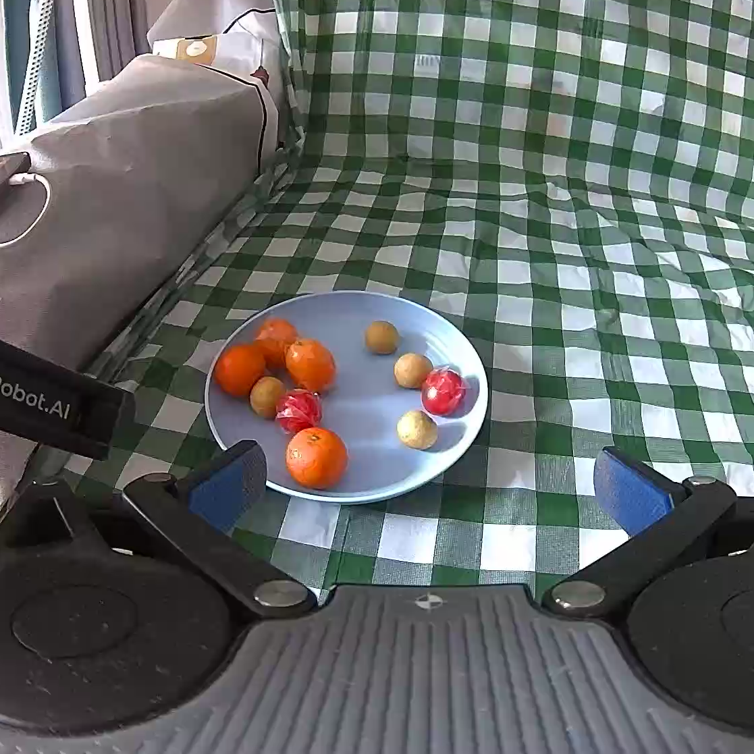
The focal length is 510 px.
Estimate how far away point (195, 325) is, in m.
0.407
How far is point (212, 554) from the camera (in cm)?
6.5
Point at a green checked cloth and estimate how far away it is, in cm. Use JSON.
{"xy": [678, 176], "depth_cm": 61.9}
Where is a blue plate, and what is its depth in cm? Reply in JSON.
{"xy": [363, 405], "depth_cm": 35.7}
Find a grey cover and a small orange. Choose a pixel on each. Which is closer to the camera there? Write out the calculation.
Grey cover: pixel (146, 161), depth ≈ 37.8 cm
Small orange: pixel (314, 450), depth ≈ 29.1 cm
Comparison: 29.1 < 37.8
Answer: small orange
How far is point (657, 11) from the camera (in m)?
0.519
